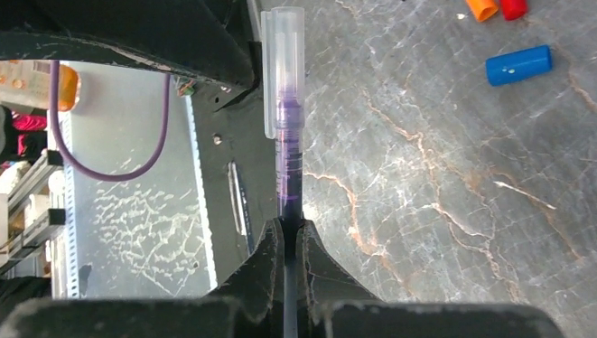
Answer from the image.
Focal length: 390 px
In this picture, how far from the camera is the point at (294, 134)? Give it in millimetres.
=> about 138 millimetres
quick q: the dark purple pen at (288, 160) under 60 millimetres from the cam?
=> no
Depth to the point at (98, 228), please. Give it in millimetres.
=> about 564 millimetres
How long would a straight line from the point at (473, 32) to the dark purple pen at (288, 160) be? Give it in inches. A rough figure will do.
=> about 7 inches
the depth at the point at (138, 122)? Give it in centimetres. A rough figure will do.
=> about 52 centimetres
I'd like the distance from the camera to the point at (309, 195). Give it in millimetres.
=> about 320 millimetres
